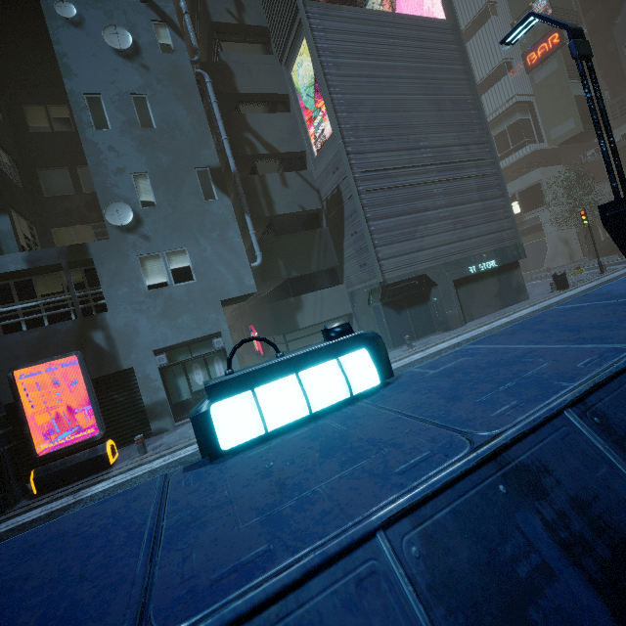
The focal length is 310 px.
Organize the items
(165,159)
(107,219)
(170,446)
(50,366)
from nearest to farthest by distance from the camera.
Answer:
(170,446), (50,366), (107,219), (165,159)

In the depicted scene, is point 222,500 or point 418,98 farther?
point 418,98

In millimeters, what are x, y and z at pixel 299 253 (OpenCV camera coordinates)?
(-638, -2860, 15125)

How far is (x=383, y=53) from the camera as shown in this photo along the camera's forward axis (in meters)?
14.5

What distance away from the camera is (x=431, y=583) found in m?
0.86

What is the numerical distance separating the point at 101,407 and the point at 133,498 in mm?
10972

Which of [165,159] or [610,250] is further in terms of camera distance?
[610,250]

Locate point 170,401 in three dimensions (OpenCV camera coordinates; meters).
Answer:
(-5.17, 3.22, 11.38)

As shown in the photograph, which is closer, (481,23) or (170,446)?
(170,446)

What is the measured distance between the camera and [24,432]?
820 cm

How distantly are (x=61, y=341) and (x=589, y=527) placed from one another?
12.8 meters

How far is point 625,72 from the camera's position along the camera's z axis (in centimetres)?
3844

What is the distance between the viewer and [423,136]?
14.8 meters

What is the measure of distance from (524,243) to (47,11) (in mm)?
40546

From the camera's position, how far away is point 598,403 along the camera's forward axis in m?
1.32

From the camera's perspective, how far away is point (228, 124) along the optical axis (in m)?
14.5

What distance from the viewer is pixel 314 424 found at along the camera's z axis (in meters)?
1.85

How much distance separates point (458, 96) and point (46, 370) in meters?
21.3

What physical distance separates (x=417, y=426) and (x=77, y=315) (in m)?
12.1

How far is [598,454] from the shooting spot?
117 centimetres

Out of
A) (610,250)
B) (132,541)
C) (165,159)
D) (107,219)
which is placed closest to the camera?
(132,541)

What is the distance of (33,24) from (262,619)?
1925cm

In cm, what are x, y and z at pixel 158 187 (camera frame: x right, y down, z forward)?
(-574, -469, 1167)
